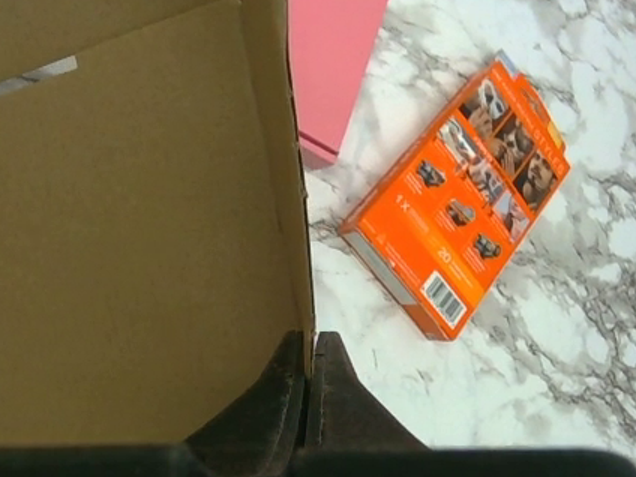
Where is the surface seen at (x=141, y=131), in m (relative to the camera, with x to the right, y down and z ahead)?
(-0.052, -0.032, 0.178)

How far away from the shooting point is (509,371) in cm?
41.3

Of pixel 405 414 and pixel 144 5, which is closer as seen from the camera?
pixel 144 5

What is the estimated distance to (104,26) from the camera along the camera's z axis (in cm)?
17.5

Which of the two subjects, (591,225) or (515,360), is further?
(591,225)

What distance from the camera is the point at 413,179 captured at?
0.361m

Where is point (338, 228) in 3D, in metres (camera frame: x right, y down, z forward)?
(0.012, -0.006, 0.359)

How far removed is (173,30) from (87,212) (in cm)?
6.2

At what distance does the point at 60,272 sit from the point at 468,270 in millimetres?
256

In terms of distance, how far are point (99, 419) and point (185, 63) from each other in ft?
0.377

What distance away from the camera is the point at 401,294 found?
14.23 inches

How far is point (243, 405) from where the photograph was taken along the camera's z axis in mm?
95

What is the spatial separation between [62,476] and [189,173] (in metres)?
0.147

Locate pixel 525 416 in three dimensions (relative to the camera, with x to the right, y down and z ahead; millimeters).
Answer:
(151, 129, 416)

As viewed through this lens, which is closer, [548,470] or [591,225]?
[548,470]

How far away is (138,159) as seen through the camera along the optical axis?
180 millimetres

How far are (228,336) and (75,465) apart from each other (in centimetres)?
14.3

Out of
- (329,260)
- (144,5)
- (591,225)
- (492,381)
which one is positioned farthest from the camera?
(591,225)

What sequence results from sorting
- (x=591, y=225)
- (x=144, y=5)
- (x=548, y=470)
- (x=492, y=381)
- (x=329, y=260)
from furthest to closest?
(x=591, y=225) → (x=492, y=381) → (x=329, y=260) → (x=144, y=5) → (x=548, y=470)

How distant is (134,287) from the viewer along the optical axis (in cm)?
18.4

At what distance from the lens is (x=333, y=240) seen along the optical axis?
35.8cm

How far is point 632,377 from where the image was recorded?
1.576ft

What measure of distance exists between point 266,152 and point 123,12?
58mm
